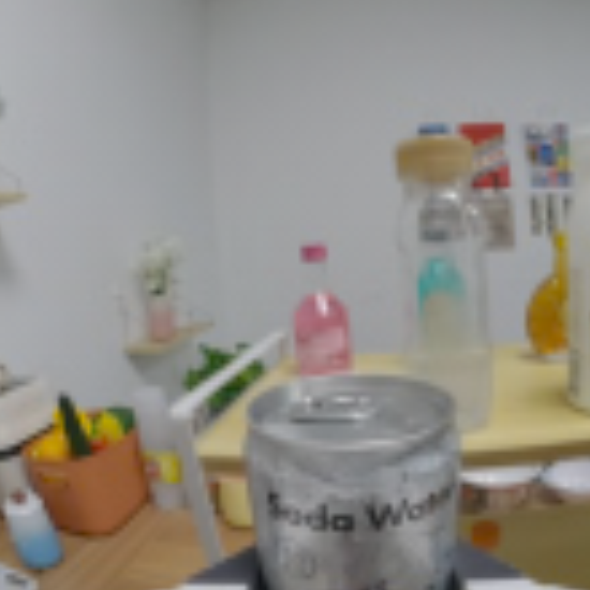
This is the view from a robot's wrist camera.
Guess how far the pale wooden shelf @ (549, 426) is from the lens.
19.9 centimeters
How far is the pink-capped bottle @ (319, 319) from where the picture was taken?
33.2 centimeters
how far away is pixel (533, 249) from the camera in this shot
183.1 centimeters
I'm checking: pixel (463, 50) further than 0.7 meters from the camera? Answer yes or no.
Yes
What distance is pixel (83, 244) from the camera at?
124.3 centimeters
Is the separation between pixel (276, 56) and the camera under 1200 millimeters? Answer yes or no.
No
